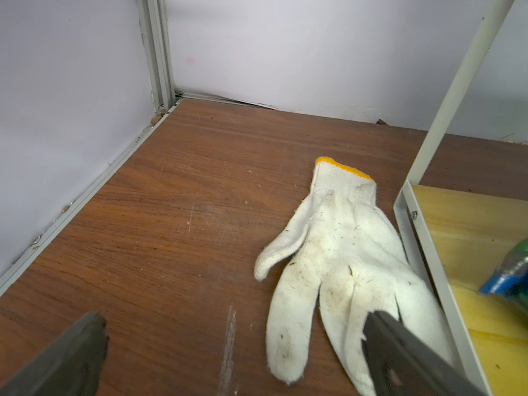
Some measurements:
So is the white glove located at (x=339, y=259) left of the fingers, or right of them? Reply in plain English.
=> To center on the white glove, the arm must translate right.
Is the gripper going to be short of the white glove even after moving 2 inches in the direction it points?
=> yes
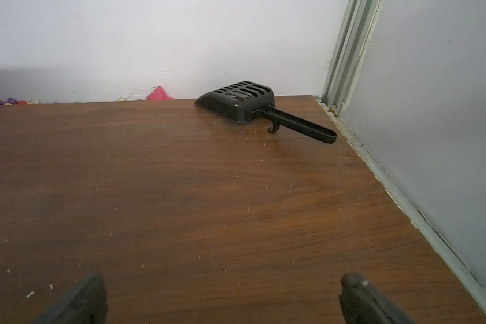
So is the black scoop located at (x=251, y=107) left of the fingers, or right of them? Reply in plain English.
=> To center on the black scoop located at (x=251, y=107), the arm must translate right.
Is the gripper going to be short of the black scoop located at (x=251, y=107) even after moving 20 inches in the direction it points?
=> no
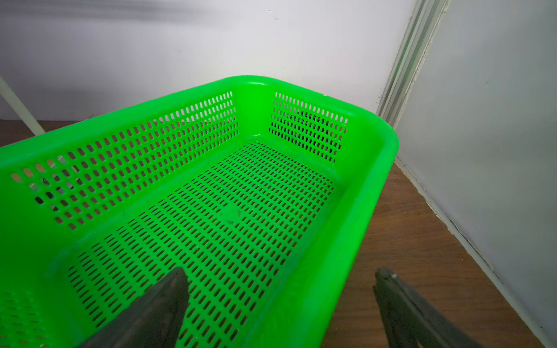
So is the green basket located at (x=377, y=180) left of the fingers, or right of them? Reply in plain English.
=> To center on the green basket located at (x=377, y=180), the arm must translate right.
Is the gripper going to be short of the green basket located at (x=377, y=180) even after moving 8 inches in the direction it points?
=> no
